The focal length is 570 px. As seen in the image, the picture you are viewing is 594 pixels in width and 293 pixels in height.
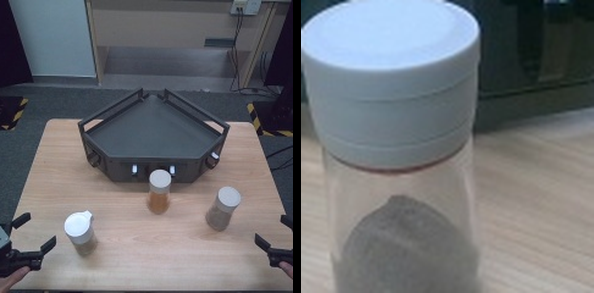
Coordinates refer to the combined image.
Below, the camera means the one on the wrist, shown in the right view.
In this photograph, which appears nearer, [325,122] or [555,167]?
[325,122]

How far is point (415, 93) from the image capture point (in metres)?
0.172

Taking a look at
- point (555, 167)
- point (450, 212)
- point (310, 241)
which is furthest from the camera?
point (555, 167)

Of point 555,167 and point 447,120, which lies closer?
point 447,120

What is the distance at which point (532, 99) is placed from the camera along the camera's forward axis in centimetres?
38.1

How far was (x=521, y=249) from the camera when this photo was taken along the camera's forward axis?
30.2cm

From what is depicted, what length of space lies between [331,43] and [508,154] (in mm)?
214

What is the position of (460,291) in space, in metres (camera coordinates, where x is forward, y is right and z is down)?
(0.234, 0.005, 0.060)

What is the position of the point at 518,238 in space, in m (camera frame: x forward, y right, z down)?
(0.309, 0.038, 0.050)

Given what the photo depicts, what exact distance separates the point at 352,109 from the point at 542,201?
0.184 metres

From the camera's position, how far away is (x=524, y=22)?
34.4 centimetres

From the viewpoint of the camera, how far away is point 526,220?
32.1 centimetres

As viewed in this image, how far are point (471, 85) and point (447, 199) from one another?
0.143 feet

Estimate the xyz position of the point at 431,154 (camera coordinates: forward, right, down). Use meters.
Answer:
(0.188, -0.005, 0.003)

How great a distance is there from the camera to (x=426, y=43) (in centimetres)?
17.8

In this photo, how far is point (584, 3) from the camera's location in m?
0.347

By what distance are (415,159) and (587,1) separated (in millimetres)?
205

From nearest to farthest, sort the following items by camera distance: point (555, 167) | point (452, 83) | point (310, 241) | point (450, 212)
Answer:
1. point (452, 83)
2. point (450, 212)
3. point (310, 241)
4. point (555, 167)

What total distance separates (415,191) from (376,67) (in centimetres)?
4.9

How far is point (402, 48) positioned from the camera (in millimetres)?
175

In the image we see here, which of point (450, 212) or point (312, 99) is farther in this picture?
point (450, 212)

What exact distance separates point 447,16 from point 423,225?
7.3 cm

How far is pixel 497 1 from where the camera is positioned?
33.5 centimetres
